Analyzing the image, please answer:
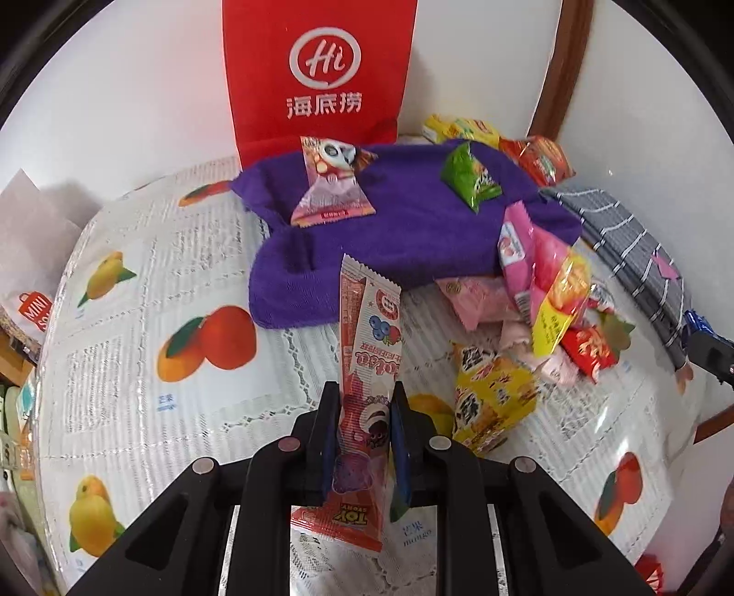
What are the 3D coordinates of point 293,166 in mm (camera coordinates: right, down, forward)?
(-78, -171, 279)

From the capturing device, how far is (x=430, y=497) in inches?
2.56

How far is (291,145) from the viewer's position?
305 millimetres

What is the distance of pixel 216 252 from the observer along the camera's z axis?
0.229m

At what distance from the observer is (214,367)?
0.166 metres

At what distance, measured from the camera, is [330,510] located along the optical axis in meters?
0.089

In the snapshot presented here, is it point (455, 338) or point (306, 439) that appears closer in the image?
point (306, 439)

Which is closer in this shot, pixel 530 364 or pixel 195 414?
pixel 195 414

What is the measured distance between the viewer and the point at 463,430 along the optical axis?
13.1 cm

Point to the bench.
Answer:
[115, 367]

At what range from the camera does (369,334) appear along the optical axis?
0.366ft

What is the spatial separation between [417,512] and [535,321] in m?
0.137

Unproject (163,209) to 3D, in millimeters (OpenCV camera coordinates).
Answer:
(-256, -140, 277)

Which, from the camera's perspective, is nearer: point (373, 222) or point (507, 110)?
point (373, 222)

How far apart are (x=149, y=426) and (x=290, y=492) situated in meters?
0.143

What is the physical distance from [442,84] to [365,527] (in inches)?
24.44

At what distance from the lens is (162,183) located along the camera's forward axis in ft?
1.052

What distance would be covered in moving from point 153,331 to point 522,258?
0.279 m
